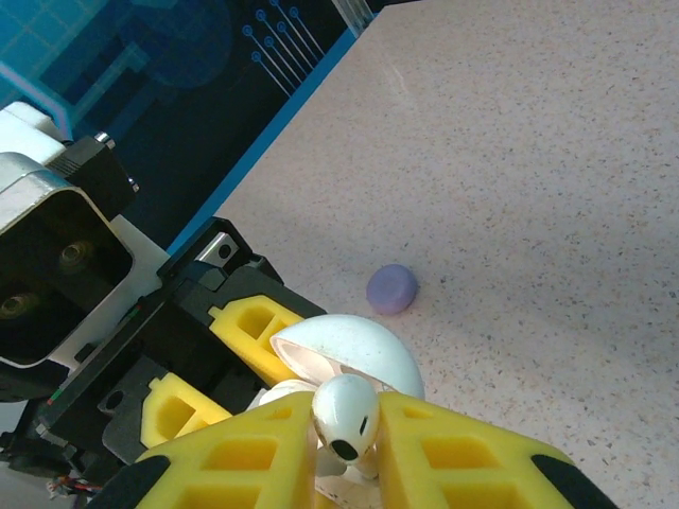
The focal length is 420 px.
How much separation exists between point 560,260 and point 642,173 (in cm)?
9.6

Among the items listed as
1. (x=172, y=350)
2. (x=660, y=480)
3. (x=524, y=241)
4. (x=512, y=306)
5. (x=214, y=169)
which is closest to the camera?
(x=172, y=350)

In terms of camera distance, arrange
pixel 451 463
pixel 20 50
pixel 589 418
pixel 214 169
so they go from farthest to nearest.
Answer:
1. pixel 214 169
2. pixel 20 50
3. pixel 589 418
4. pixel 451 463

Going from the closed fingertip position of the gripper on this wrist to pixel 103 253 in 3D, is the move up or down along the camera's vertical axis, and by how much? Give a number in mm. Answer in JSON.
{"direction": "up", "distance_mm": 36}

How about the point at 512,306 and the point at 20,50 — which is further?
the point at 20,50

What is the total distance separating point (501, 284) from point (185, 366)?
27.4cm

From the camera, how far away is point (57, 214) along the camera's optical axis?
0.098 metres

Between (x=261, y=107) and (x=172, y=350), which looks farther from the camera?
(x=261, y=107)

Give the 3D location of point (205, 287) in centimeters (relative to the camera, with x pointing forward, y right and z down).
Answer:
(14.2, -4.6, 1.0)

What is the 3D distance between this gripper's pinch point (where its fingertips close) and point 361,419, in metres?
0.018

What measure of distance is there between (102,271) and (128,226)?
0.107 feet

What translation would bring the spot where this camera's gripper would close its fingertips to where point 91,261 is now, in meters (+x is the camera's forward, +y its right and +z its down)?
(0.020, -0.070, -0.034)

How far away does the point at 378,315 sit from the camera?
1.324 ft

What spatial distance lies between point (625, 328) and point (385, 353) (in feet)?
0.856

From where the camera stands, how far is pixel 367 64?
68.7 centimetres

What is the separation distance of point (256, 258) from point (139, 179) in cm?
62.2

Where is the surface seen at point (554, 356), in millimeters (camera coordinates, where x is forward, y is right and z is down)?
(296, 153, 71)

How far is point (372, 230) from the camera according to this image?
1.543 ft

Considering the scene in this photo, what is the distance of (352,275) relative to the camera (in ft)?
1.480

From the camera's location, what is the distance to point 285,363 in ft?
0.393

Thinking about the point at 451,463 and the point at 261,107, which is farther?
the point at 261,107

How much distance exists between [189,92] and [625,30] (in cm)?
61.9

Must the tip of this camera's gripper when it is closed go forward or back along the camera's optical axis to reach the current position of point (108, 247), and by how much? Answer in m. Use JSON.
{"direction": "forward", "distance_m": 0.023}

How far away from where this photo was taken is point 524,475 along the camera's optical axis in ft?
0.188

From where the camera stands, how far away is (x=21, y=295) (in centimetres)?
10.0

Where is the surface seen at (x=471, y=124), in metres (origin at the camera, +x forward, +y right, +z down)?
(0.470, 0.148, -0.153)

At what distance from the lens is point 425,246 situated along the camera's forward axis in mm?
415
